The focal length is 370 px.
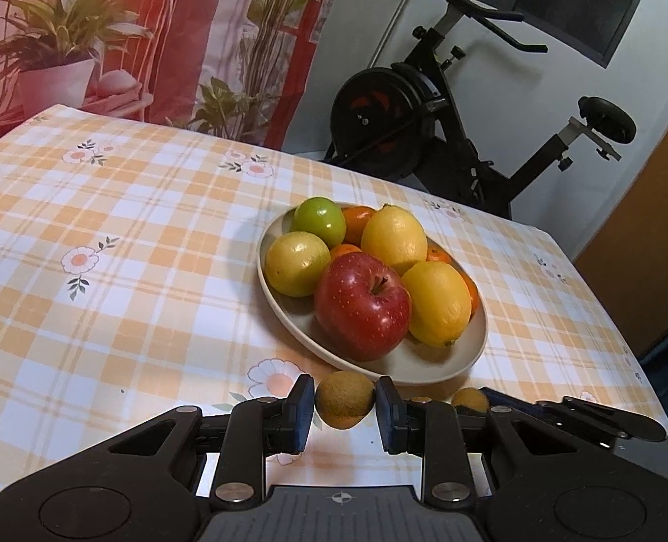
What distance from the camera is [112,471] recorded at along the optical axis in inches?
2.18

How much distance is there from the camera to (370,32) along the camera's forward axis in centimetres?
134.8

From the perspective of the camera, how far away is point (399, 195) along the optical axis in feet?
1.563

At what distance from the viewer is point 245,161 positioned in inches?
16.14

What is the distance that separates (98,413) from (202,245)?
0.515ft

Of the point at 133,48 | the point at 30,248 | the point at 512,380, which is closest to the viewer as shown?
the point at 30,248

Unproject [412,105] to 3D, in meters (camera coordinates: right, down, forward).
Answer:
(0.273, -0.592, 1.191)

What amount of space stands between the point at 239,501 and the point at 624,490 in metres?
0.073

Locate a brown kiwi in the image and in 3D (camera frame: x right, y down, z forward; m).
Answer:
(344,400), at (0.004, 0.051, 0.139)

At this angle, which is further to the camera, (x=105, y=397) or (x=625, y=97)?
(x=625, y=97)

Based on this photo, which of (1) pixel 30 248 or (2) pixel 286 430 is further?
(1) pixel 30 248

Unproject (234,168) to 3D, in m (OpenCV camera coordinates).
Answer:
(-0.111, -0.116, 0.389)

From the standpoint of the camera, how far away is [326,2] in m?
0.786

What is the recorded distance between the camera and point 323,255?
24.8cm

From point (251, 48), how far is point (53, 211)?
659 mm

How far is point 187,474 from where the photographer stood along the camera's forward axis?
0.071 meters

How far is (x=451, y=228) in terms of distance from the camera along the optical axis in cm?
45.5

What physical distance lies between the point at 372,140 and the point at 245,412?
1395mm

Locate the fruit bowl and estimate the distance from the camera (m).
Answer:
(468, 358), 0.253 m
